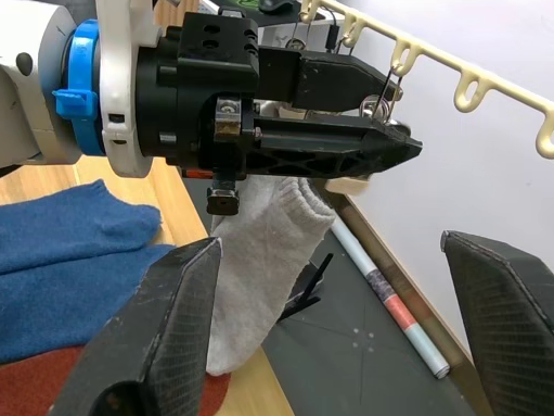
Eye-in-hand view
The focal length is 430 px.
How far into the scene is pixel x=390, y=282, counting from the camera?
128.2 cm
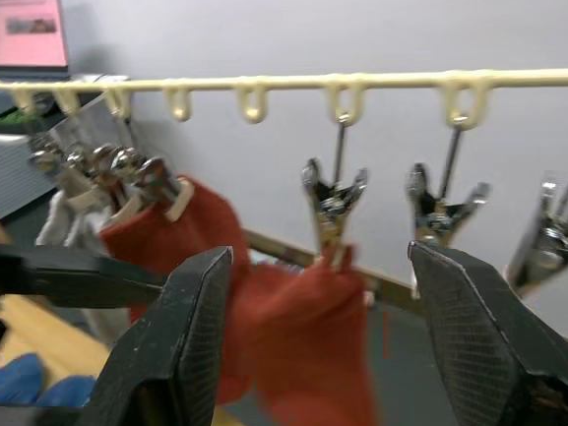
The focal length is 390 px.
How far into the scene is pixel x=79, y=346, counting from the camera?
35.7 cm
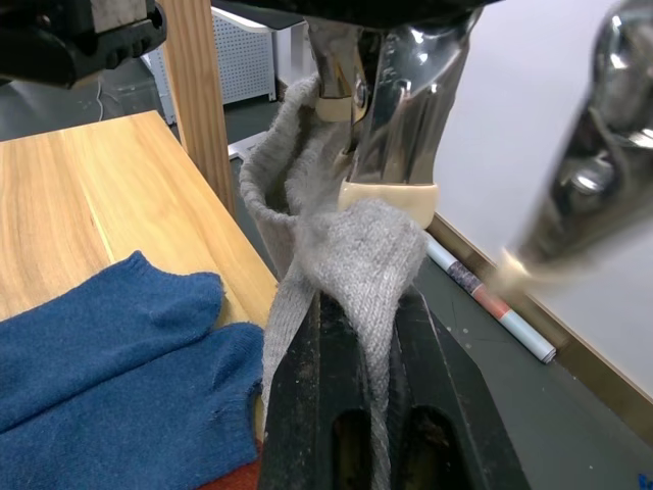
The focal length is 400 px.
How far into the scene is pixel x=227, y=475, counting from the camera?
20.4 cm
